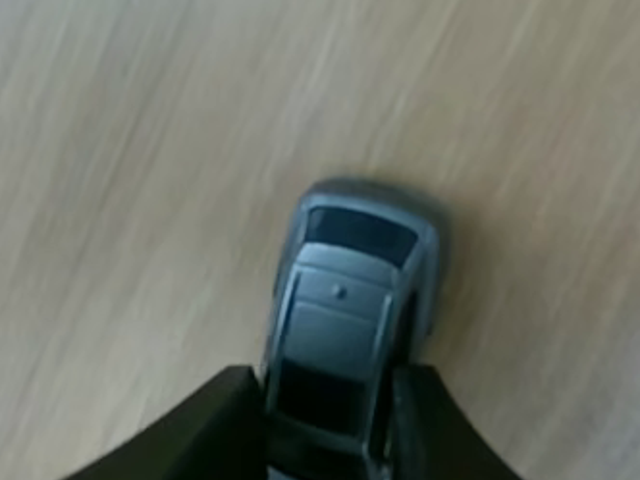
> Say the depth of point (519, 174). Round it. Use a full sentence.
From where the picture was taken, point (519, 174) is about 12 centimetres away.
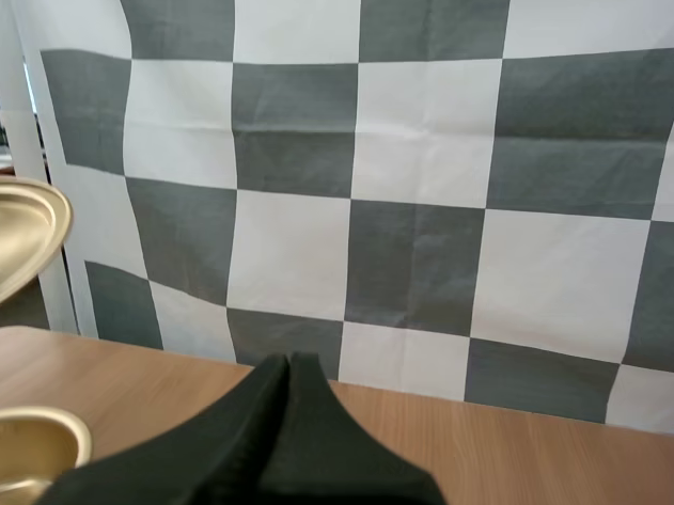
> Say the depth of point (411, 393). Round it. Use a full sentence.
From where the picture was taken, point (411, 393) is about 52 centimetres away.
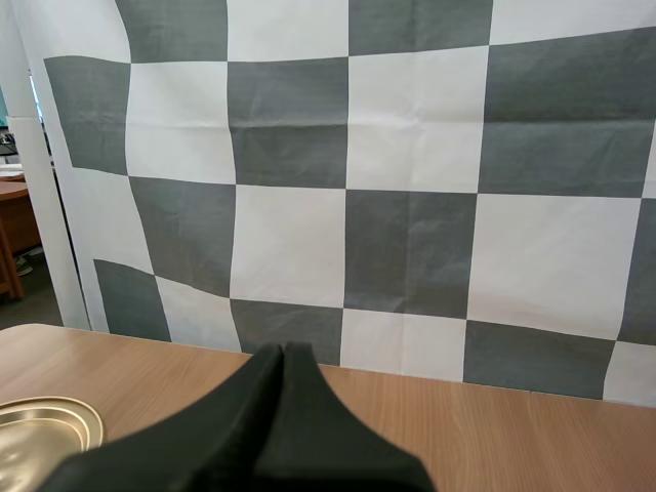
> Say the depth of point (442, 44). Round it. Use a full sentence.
From where the picture was taken, point (442, 44) is about 42 centimetres away.
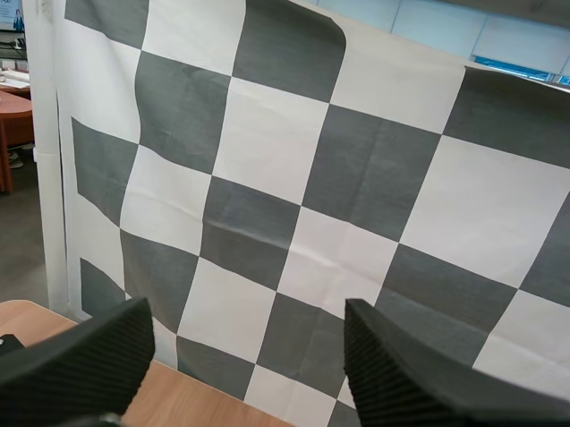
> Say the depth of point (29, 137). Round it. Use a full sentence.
From where the picture was taken, point (29, 137) is about 250 centimetres away.
